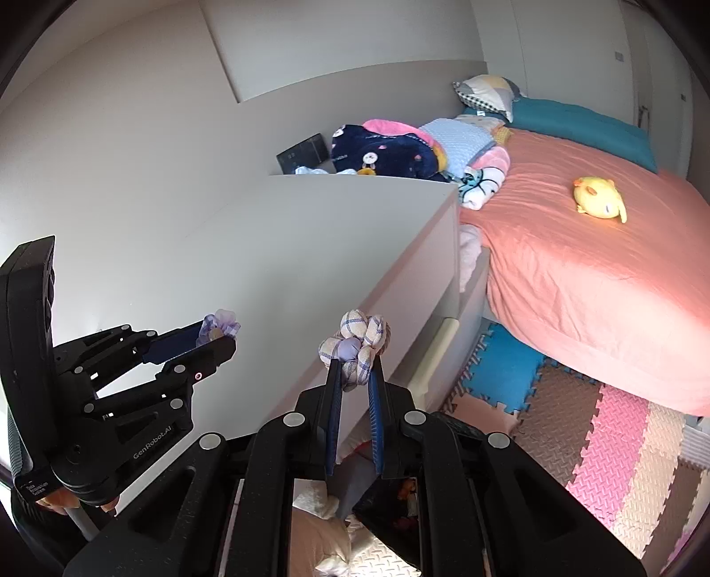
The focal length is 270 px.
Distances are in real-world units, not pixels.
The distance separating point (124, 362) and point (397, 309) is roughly 281 millimeters.
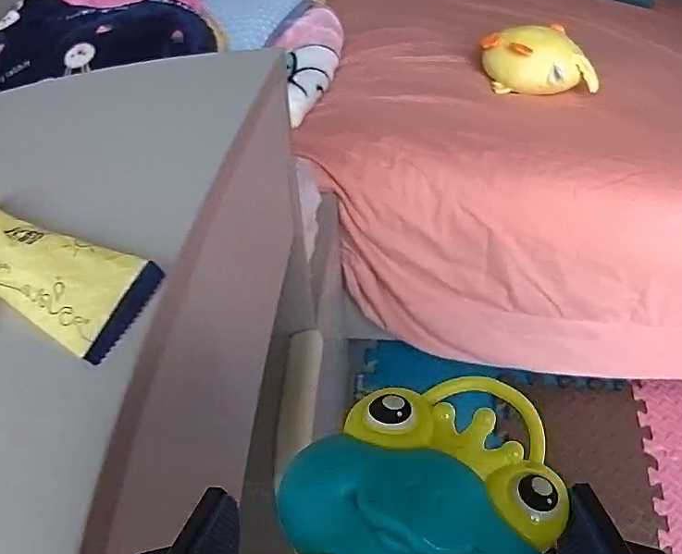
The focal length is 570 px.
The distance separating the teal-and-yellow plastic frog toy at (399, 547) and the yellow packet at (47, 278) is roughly 189 millimeters.
